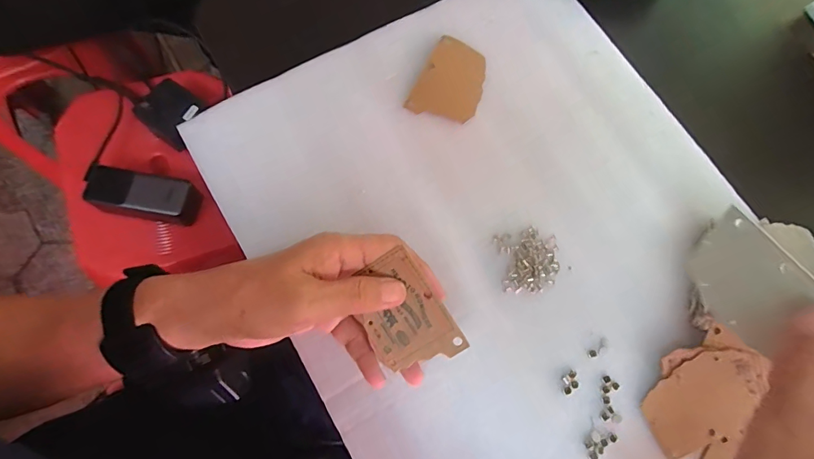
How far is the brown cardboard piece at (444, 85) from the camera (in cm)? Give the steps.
Edge pixels: (455, 38), (414, 114)
True size: about 7.3 cm
Size in the image = sqrt((455 - 414)^2 + (114 - 38)^2) = 86 px
Focal length: about 420 px
Distance from the camera = focal length * true size / size in the image = 420 * 7.3 / 86 = 35.7 cm
